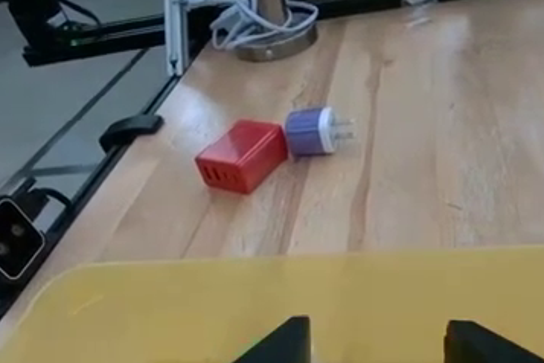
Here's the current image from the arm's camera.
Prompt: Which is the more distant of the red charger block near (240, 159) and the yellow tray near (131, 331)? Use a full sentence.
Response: Looking at the red charger block near (240, 159) and the yellow tray near (131, 331), the one further back is the red charger block.

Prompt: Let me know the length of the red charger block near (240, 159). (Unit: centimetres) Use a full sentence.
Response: At its longest, the red charger block near (240, 159) measures roughly 6.7 cm.

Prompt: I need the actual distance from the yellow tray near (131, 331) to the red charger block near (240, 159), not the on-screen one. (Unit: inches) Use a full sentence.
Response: A straight line from the yellow tray near (131, 331) to the red charger block near (240, 159) would be 5.9 in long.

